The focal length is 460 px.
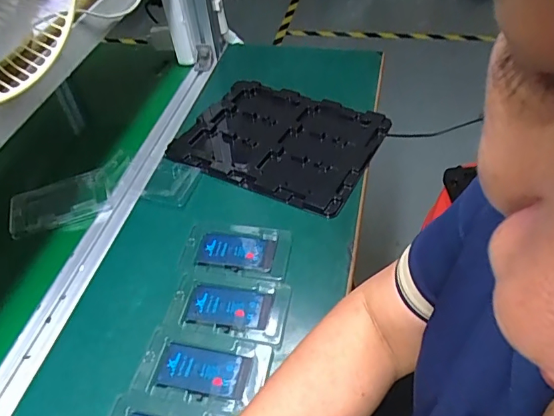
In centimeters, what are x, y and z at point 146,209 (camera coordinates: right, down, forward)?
(-17.2, 0.1, 60.9)

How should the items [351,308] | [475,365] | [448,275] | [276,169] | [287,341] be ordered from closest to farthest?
[475,365] → [448,275] → [351,308] → [287,341] → [276,169]

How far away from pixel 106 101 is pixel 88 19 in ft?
1.50

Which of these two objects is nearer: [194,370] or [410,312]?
[410,312]

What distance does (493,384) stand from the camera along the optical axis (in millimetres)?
251

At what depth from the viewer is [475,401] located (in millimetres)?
260

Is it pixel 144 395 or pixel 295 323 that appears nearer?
pixel 144 395

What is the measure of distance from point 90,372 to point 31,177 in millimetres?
824

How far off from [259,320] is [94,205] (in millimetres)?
276

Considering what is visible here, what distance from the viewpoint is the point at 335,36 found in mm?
2303

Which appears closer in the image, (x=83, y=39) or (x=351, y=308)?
(x=351, y=308)

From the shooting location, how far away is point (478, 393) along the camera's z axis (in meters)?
0.26

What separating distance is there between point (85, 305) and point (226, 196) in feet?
0.72

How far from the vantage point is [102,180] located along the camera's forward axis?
0.63 m

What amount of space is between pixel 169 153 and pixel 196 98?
0.491ft

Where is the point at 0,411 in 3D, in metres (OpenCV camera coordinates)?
(-0.272, 0.200, 0.455)

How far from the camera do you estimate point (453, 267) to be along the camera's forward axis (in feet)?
1.03

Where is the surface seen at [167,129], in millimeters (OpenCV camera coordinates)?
(-172, -124, 724)

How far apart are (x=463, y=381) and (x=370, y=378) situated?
0.14 meters

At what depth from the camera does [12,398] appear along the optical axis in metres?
0.47

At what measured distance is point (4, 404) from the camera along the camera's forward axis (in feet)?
1.51

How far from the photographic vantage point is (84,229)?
2.041 ft

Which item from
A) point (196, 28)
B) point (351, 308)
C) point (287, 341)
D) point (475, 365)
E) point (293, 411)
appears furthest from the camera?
point (196, 28)
